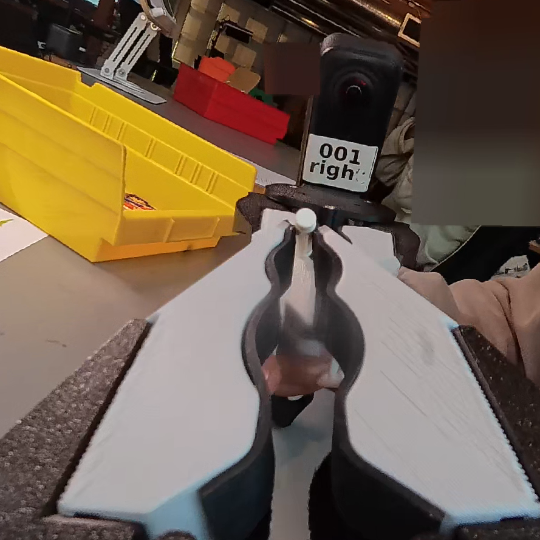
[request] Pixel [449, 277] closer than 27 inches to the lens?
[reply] no
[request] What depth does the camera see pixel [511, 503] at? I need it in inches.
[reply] 2.4 inches
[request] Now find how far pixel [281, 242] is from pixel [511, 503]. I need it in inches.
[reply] 3.1 inches
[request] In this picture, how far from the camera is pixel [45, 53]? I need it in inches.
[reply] 44.2 inches
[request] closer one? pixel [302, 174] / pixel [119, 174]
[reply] pixel [302, 174]
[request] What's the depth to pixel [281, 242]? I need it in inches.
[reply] 4.9 inches
